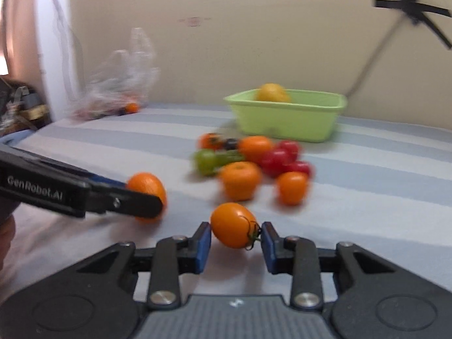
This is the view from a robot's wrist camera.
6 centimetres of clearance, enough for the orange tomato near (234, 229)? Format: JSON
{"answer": true}

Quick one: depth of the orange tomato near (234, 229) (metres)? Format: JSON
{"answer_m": 0.139}

